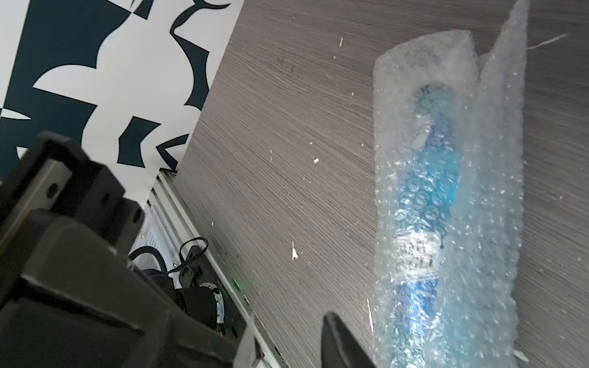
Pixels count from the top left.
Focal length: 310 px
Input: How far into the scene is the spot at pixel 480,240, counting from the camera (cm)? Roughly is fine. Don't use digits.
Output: Twenty-one centimetres
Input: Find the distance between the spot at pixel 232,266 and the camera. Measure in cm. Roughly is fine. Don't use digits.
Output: Forty-seven centimetres
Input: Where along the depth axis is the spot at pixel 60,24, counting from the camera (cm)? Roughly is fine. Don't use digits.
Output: Forty-one centimetres
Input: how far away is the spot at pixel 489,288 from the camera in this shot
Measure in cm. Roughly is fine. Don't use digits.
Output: Twenty-two centimetres
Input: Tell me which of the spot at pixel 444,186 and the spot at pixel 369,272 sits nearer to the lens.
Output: The spot at pixel 444,186
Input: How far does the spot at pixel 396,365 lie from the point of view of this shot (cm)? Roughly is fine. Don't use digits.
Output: Twenty-five centimetres
